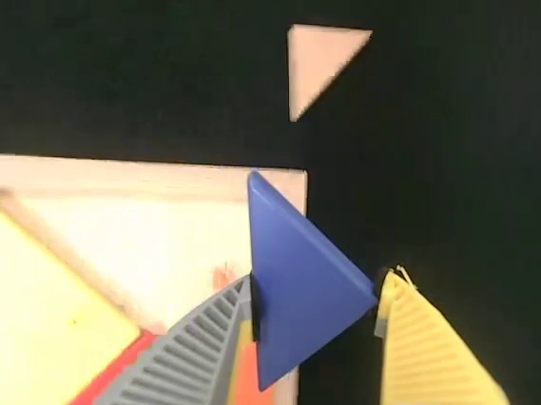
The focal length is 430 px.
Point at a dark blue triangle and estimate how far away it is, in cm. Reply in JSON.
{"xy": [301, 276], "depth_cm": 12.0}
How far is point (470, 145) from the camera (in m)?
0.214
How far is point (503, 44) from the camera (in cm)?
21.8
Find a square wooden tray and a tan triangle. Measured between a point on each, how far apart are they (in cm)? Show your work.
Square wooden tray: at (143, 178), depth ~ 15.9 cm
Tan triangle: at (318, 62), depth ~ 17.9 cm
Difference in the image plane ~ 8.2 cm
Depth difference = 17.9 - 15.9 = 2.0 cm
Distance = sqrt(difference in the image plane**2 + depth difference**2) = sqrt(8.2**2 + 2.0**2) = 8.4 cm
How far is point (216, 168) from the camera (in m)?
0.167
